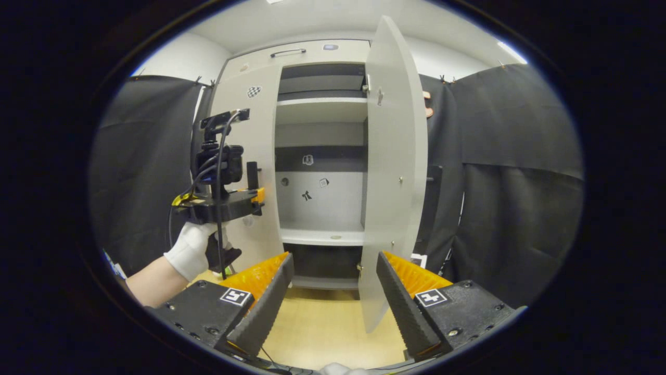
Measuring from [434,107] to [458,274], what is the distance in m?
1.378

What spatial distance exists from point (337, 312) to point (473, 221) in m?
0.997

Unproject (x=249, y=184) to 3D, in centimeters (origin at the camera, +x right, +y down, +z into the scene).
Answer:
(-21.8, -2.0, 38.9)

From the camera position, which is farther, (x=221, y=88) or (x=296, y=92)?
(x=296, y=92)

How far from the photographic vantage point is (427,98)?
80.5 cm

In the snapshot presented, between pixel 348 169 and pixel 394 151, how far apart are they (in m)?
0.512

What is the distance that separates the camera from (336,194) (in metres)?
0.760

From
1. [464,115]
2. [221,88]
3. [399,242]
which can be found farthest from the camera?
[464,115]

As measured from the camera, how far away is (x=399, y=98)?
6.94 inches

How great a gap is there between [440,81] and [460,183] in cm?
85.2

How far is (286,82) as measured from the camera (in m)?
0.479

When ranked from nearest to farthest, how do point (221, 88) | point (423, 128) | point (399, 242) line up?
point (423, 128)
point (399, 242)
point (221, 88)

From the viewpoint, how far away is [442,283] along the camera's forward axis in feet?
0.254

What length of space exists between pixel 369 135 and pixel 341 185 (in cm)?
37.7

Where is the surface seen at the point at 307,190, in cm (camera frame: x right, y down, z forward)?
(-12.6, -0.4, 76.3)

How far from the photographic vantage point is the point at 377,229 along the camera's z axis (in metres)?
0.318

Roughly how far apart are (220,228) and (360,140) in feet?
2.135

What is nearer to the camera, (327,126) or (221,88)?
(221,88)

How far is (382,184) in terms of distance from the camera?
0.293 m

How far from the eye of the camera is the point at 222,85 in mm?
344

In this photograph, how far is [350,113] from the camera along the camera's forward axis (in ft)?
1.632

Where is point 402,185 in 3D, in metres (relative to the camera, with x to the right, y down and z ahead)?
(0.084, -0.008, 0.195)

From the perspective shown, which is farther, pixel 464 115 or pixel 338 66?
pixel 464 115
